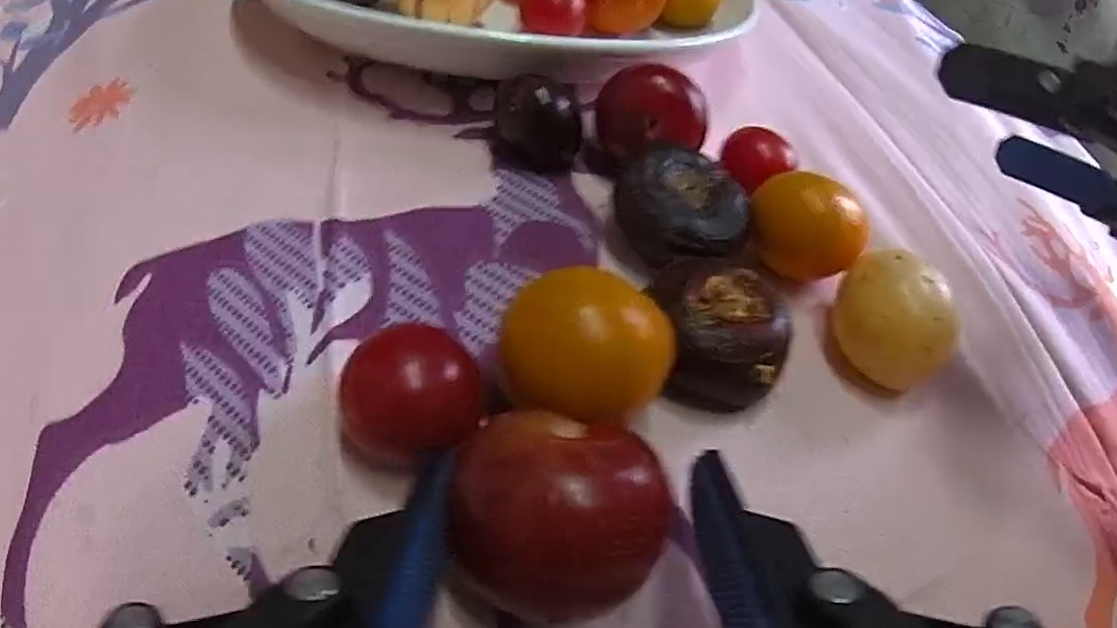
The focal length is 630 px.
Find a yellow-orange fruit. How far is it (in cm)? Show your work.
Pixel: (586, 344)
Edge pixels: (501, 324), (673, 365)
Apparent span = sqrt((673 - 501)**2 + (365 - 324)**2) = 177 px
Physical span ~ 3.7 cm
Depth = focal length * physical span / apparent span = 630 * 3.7 / 177 = 13.2 cm
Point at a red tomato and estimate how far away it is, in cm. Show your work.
Pixel: (411, 388)
Edge pixels: (341, 438), (468, 354)
Apparent span = sqrt((468 - 341)**2 + (438 - 354)**2) = 152 px
Physical span ~ 3.1 cm
Depth = focal length * physical span / apparent span = 630 * 3.1 / 152 = 12.8 cm
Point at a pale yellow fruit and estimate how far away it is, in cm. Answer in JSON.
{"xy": [895, 319], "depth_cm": 15.7}
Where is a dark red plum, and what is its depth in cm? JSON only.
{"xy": [561, 508], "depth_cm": 9.5}
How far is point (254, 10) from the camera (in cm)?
24.3
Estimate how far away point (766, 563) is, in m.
0.085
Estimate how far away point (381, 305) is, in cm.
15.8
